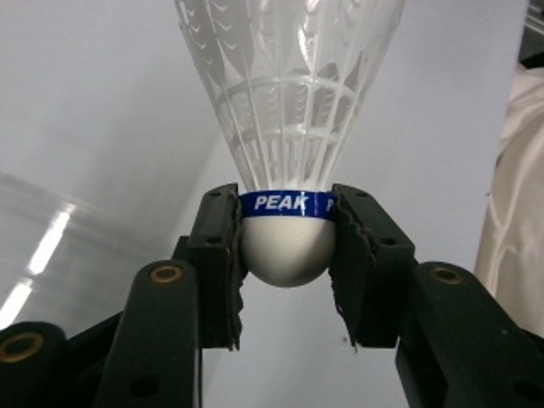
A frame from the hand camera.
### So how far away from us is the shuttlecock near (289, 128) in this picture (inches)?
Depth: 3.5 inches.

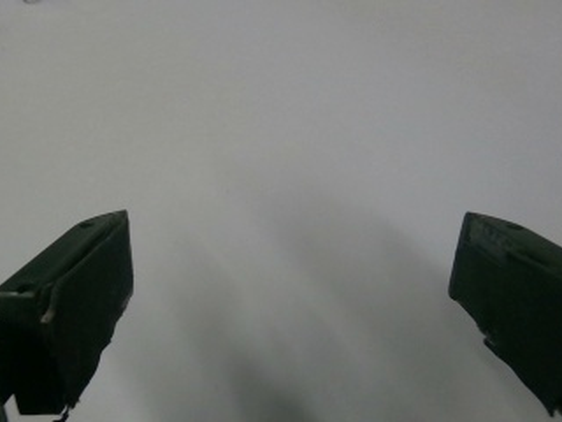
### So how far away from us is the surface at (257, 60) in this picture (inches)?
Depth: 9.1 inches.

